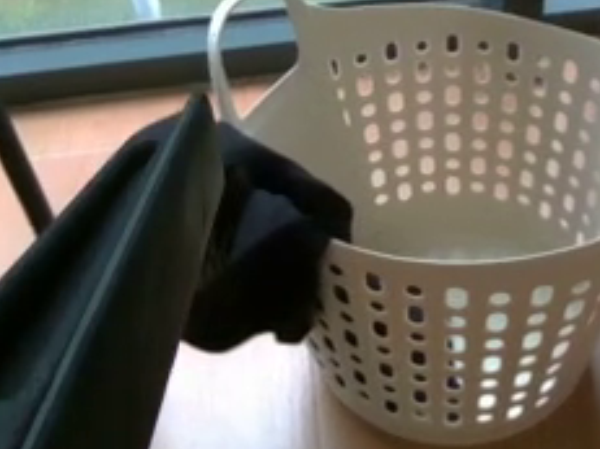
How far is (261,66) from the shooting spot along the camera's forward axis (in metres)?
1.32

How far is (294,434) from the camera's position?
0.88 metres

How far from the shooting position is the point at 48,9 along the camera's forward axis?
4.436ft

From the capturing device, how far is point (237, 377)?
939 mm

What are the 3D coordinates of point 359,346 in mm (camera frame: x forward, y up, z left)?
(757, -107, -56)

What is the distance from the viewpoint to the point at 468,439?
817 mm

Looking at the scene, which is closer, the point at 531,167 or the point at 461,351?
the point at 461,351

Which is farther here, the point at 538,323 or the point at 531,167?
the point at 531,167

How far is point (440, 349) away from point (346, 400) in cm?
18.3

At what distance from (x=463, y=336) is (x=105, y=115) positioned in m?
0.73

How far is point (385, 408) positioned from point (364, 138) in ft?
1.11

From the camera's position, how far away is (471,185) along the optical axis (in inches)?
39.59

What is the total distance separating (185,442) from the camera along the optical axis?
89.5cm

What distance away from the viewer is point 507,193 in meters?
0.98

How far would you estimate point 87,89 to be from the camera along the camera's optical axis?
1.31 metres

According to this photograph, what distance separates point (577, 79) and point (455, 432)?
0.38 meters

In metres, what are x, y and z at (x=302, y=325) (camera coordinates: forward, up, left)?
(0.772, -0.090, -0.006)

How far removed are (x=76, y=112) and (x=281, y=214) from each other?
66.2 centimetres

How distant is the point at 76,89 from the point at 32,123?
8.6 cm

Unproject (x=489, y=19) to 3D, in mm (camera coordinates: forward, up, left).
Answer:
(890, 224, -206)
